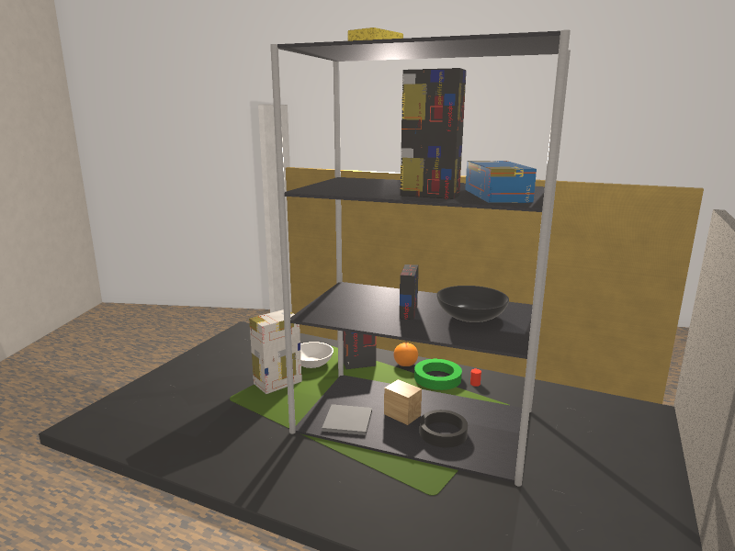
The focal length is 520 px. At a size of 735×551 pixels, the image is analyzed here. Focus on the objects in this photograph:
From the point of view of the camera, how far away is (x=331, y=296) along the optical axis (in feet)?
3.629

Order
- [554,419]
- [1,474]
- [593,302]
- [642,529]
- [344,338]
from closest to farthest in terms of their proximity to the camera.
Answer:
[642,529], [554,419], [344,338], [593,302], [1,474]

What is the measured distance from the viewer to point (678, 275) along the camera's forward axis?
1348 mm

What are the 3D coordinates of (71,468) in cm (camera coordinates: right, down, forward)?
(-127.6, 83.3, 225.3)

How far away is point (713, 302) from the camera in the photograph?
91.7 centimetres

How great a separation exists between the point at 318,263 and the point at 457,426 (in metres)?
0.891

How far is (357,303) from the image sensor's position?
106.4 cm

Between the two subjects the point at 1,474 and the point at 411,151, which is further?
the point at 1,474

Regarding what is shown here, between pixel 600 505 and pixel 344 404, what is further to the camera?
pixel 344 404

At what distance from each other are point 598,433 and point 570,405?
0.108m

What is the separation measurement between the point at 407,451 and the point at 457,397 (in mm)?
233

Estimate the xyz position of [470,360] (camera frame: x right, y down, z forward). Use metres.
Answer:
(0.328, 0.269, 1.659)

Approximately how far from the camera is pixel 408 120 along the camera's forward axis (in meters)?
0.838

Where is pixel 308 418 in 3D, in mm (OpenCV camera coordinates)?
(-123, 298, 1090)

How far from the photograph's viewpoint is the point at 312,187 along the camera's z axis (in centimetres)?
97.0

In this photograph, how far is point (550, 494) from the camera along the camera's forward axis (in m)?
0.884

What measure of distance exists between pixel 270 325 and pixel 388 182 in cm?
40.7

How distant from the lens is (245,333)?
1522 mm

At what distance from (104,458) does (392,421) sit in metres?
0.556

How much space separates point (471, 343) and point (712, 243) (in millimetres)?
521

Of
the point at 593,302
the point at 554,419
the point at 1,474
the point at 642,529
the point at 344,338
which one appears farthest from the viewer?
the point at 1,474

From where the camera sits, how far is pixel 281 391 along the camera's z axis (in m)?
1.205

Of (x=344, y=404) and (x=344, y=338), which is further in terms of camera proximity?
(x=344, y=338)
